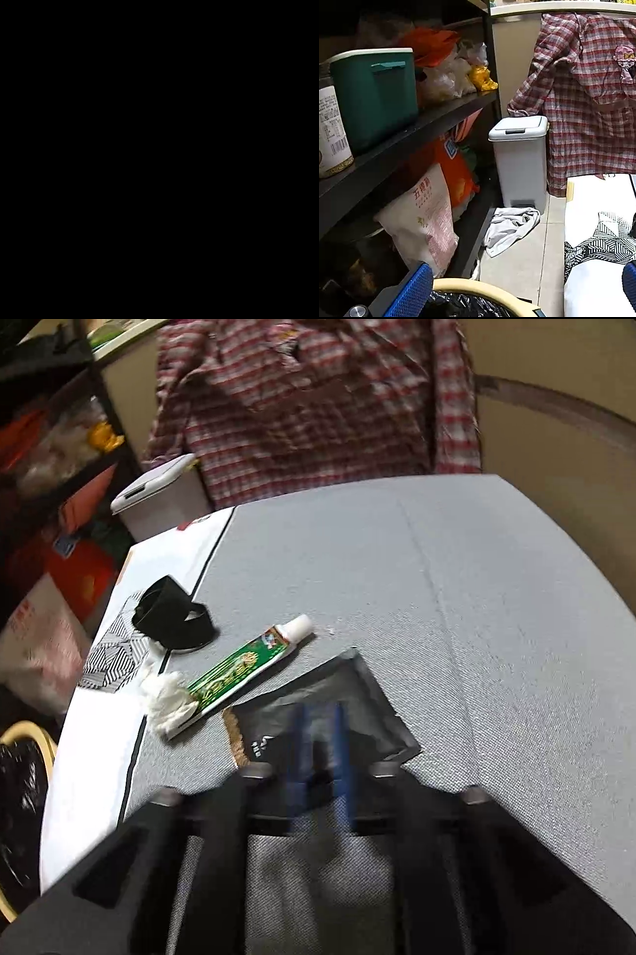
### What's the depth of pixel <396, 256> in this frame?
about 19.3 in

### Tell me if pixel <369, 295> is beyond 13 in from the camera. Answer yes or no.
yes

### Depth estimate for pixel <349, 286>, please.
about 15.6 in

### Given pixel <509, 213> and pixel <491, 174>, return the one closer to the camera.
pixel <509, 213>

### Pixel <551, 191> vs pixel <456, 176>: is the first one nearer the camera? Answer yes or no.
no

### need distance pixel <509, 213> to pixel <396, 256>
about 19.4 in

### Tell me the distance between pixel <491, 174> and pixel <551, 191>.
about 10.5 in

